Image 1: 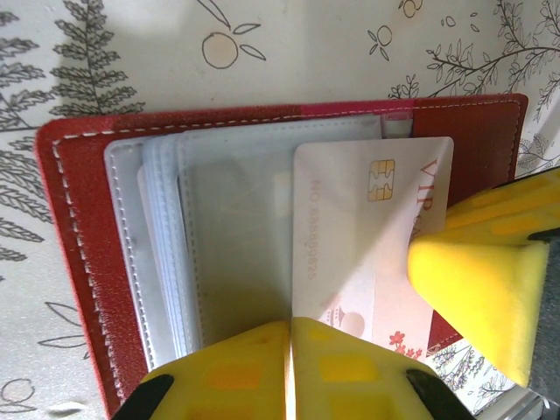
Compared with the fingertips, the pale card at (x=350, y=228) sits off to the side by 0.7 in to the right.
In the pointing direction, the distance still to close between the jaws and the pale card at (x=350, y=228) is 0.5 in.
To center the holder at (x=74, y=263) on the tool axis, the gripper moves 1.8 in to the left and 1.2 in up.
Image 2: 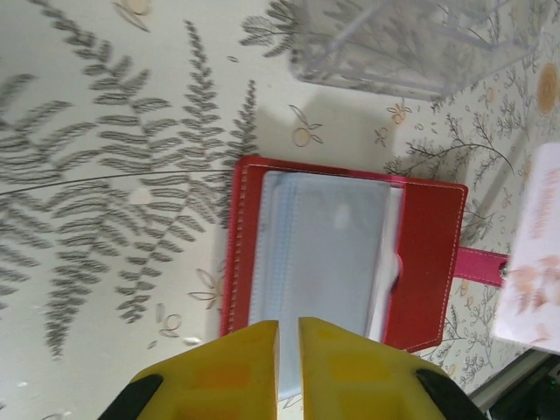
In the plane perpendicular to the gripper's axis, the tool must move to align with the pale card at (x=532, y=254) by 3.7 in to the right and 0.0 in up.
